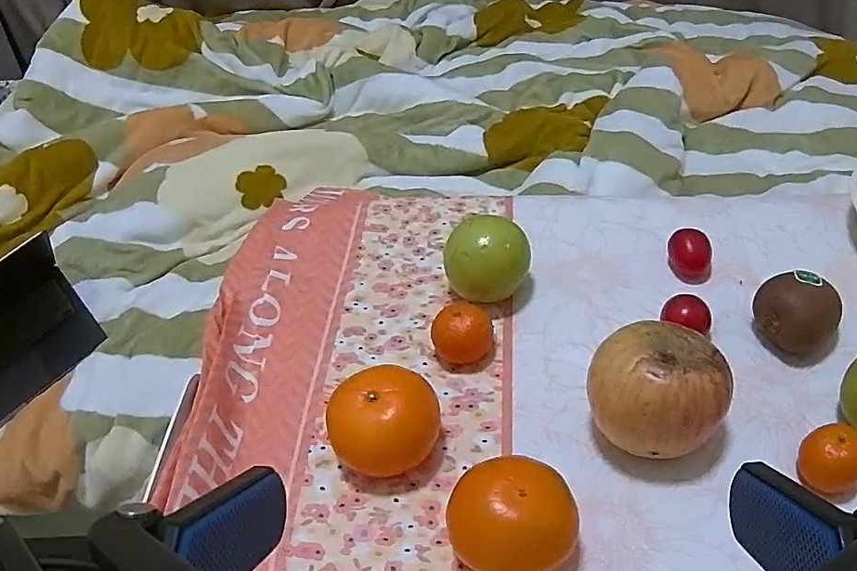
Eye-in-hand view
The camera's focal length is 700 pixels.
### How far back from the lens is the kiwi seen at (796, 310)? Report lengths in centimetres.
approx. 38.7 centimetres

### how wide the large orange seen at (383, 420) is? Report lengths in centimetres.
approx. 5.7 centimetres

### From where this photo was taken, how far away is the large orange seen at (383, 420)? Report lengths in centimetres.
approx. 32.8 centimetres

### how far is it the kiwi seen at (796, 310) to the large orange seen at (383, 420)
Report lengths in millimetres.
approx. 243 millimetres

